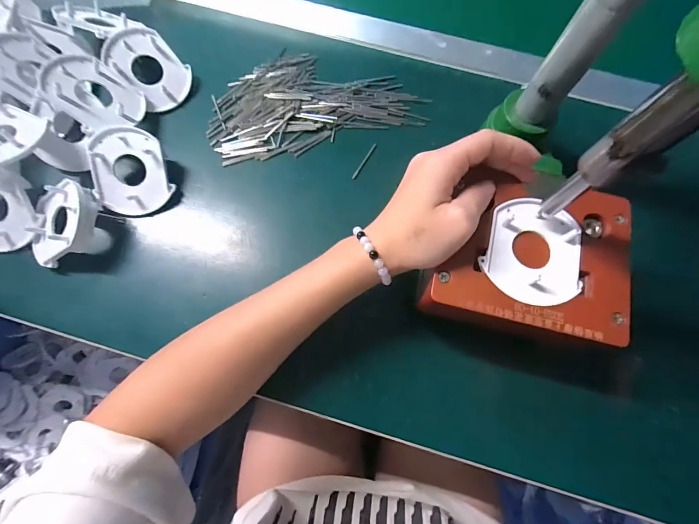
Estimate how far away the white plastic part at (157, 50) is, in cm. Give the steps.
Opposite edges: (116, 32), (181, 104)
Actual size ≈ 8.9 cm
Size in the image = √((181 - 116)² + (104 - 32)²) = 97 px
Focal length ≈ 340 px
Depth = focal length × actual size / size in the image = 340 × 8.9 / 97 = 31.2 cm
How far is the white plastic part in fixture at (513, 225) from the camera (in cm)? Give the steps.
Opposite edges: (530, 198), (530, 305)
Actual size ≈ 6.9 cm
Size in the image = 305 - 198 = 107 px
Depth = focal length × actual size / size in the image = 340 × 6.9 / 107 = 21.9 cm
